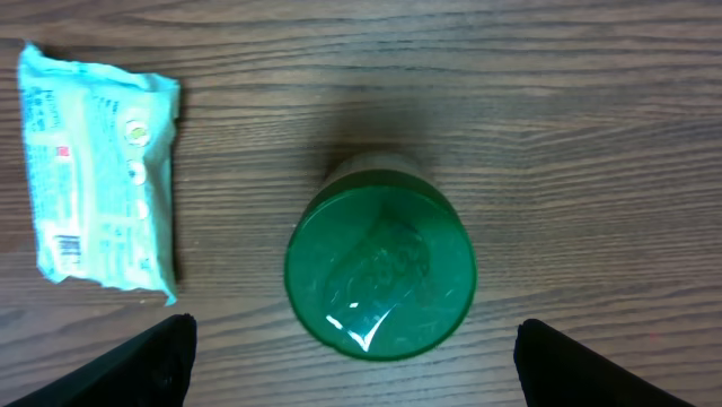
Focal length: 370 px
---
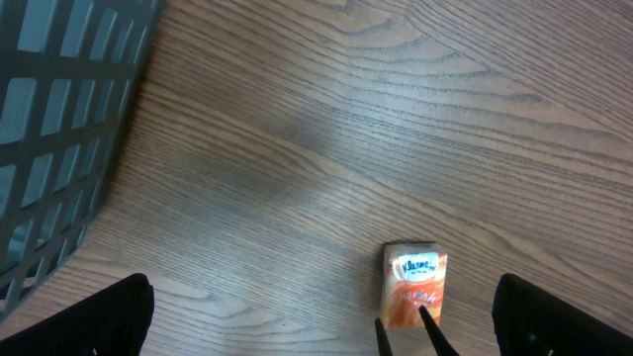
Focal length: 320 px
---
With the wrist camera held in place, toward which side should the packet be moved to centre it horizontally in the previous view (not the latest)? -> right
